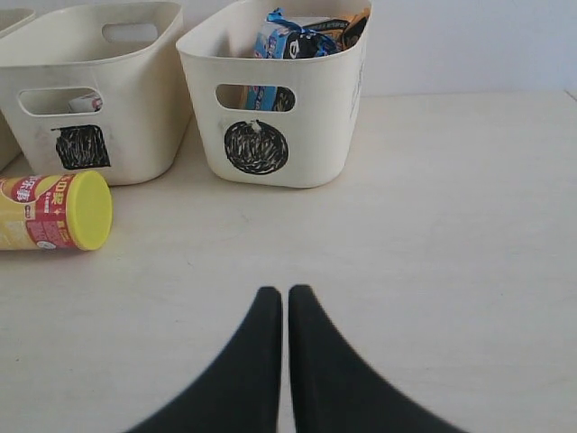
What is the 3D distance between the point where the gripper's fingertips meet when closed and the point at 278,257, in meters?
0.270

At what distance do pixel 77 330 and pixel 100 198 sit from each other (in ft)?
0.411

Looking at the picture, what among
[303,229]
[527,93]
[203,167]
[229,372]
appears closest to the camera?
[229,372]

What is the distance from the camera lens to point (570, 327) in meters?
0.317

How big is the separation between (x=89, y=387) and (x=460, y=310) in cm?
26.5

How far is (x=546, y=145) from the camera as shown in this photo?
52.2 centimetres

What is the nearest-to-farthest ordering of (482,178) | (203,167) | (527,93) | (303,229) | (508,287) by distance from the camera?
(508,287), (303,229), (482,178), (203,167), (527,93)

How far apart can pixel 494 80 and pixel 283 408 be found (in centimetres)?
64.6

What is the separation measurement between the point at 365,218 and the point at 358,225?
0.013 m

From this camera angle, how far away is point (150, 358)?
31.3cm

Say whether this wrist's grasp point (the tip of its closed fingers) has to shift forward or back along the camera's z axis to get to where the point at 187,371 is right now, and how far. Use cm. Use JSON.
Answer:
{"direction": "forward", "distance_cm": 18.3}

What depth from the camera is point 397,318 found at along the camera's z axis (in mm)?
329

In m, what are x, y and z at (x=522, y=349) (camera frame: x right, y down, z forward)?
(0.159, 0.103, 0.304)

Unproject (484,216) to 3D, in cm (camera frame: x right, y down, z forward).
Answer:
(18.6, 1.7, 42.2)

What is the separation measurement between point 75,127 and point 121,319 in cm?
20.8

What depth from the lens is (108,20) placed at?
0.610 meters

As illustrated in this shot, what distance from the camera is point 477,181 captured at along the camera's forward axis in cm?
46.8

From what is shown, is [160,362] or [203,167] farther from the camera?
[203,167]

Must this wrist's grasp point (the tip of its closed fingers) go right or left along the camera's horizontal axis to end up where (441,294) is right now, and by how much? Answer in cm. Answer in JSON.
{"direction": "right", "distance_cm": 12.0}

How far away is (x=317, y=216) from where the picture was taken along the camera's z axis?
433mm

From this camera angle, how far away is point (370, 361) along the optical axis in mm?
302

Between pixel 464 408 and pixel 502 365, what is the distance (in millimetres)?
44

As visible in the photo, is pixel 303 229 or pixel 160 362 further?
pixel 303 229

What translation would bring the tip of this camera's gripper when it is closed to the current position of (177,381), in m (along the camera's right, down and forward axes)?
(-0.073, 0.090, 0.177)

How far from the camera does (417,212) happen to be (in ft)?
1.413

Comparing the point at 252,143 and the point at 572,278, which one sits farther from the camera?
the point at 252,143

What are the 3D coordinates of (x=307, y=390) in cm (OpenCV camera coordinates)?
(0.3, 3.0, 7.0)
